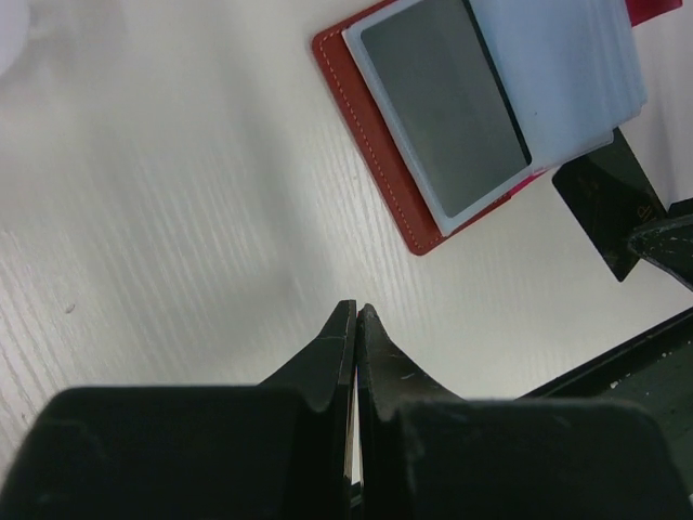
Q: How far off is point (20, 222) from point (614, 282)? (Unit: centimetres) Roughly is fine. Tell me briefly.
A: Point (614, 282) and point (20, 222) are 29cm apart.
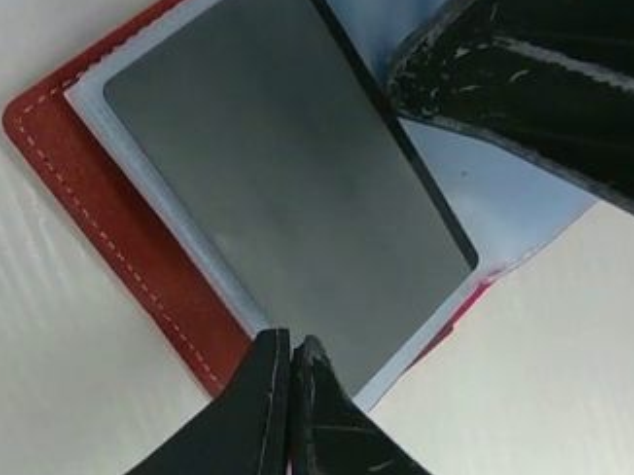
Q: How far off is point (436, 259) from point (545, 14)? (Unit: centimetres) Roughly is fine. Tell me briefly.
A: Point (545, 14) and point (436, 259) are 7cm apart.
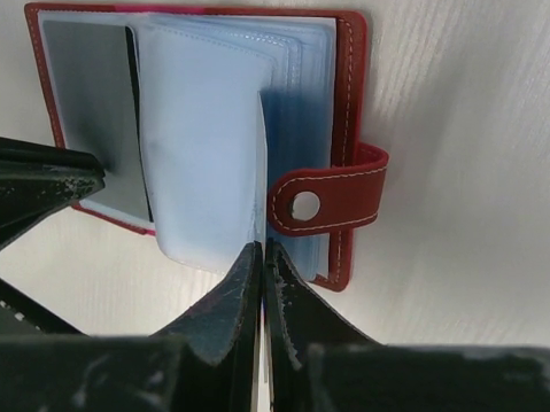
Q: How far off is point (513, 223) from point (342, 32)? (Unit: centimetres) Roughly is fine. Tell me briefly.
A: Point (342, 32) and point (513, 223) are 8cm apart.
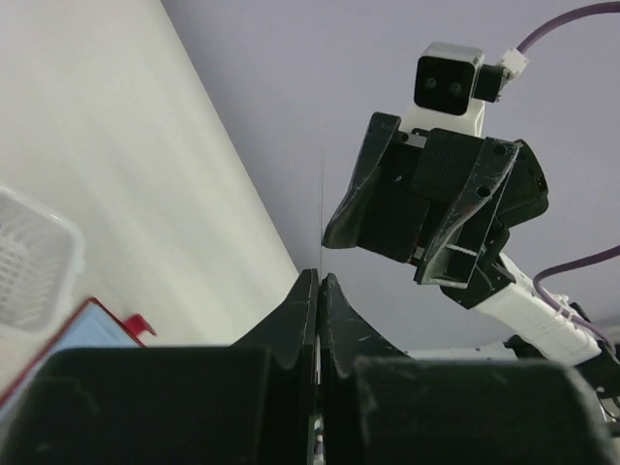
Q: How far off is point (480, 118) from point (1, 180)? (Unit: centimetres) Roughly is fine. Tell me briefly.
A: Point (1, 180) and point (480, 118) are 39cm apart.
